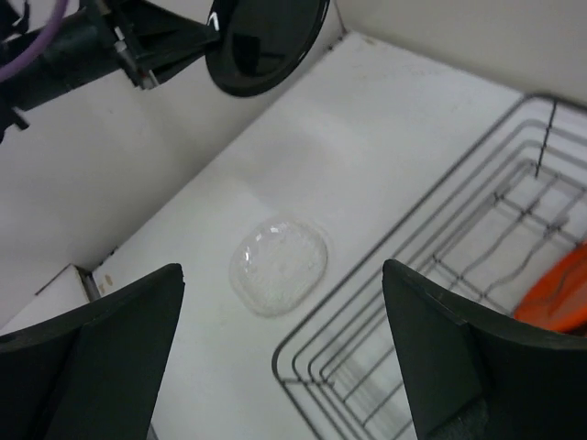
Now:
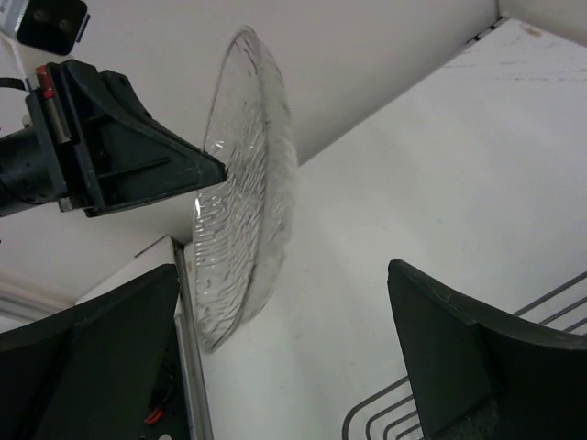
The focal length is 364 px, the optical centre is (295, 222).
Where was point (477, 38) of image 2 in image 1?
[330, 48]
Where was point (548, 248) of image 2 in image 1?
[406, 201]
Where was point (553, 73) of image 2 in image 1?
[389, 71]
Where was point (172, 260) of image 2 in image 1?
[82, 288]
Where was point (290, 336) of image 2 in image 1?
[216, 324]
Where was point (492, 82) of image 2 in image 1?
[347, 81]
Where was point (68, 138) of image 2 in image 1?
moved
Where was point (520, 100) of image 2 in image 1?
[369, 93]
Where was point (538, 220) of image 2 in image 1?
[396, 181]
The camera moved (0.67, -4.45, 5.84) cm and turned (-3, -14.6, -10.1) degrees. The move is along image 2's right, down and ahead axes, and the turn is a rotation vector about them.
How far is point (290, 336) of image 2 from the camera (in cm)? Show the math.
Same point in image 1: (216, 324)
Lens distortion: small
Corrected for the turn = (216, 324) rotated by (3, 14.6, 10.1) degrees = (296, 294)
Parallax in y = 294 - 336 = -42 px
Pixels from centre = 294 - 222 = 72 px
Depth = (focal length * move down - pixels from centre * move ahead) / parallax = (364 * (-4.45) - 72 * 5.84) / (-42) = (-1619.8 - 420.48) / (-42) = -2040.28 / (-42) = 48.6 cm
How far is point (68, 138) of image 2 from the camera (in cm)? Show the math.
Same point in image 1: it moved, so can't triangulate
Depth by eye ≈ 22.7 cm
